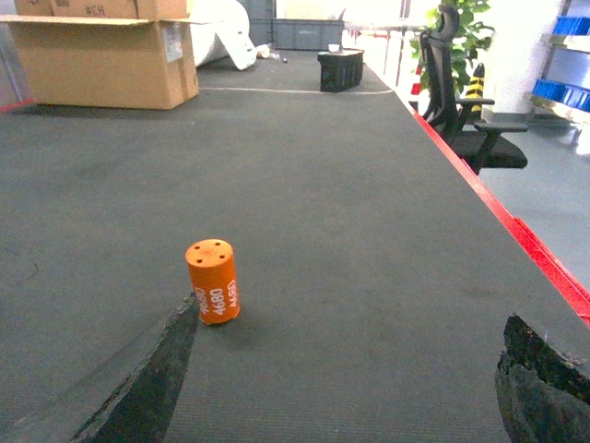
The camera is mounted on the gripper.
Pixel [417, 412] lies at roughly 31.0 cm from the camera.
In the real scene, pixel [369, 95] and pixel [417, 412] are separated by 128.8 cm, point to point.
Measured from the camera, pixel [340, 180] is 72.3 cm away.
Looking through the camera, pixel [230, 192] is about 66.3 cm away.
